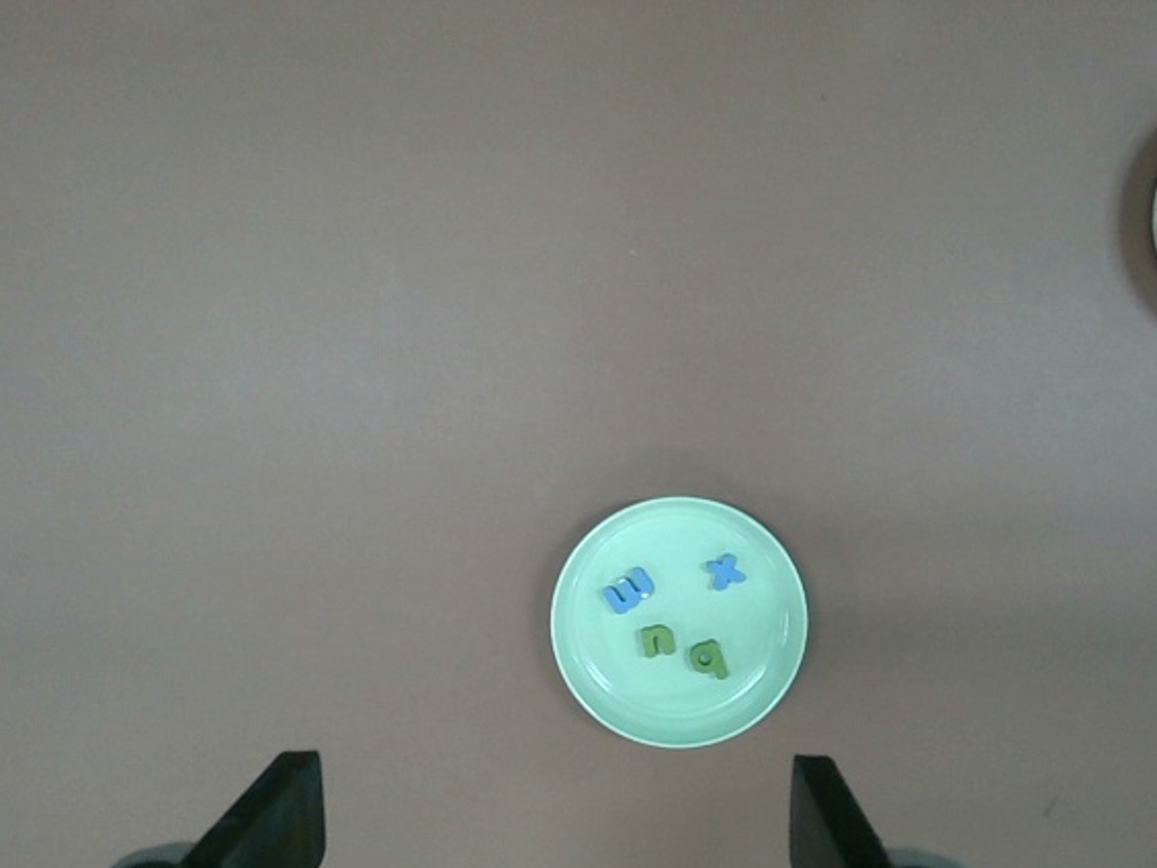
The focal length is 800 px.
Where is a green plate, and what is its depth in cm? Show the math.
Location: (678, 619)
Edge pixels: (551, 622), (805, 622)
Span in the image = 805 − 551 = 254 px
True span ≈ 19.9 cm
Distance from the camera = focal length × true span / span in the image = 800 × 19.9 / 254 = 62.7 cm
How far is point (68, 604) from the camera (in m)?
0.647
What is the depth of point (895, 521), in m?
0.636
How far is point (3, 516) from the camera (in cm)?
64.1
